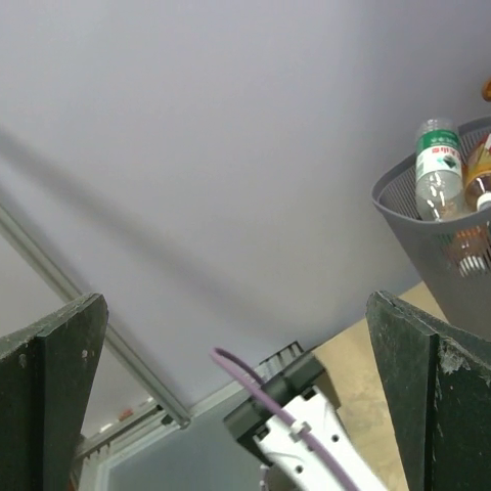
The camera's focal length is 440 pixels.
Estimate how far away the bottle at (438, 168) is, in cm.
59.6
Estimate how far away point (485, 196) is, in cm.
57.4
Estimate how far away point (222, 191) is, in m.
0.840
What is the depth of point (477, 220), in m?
0.523
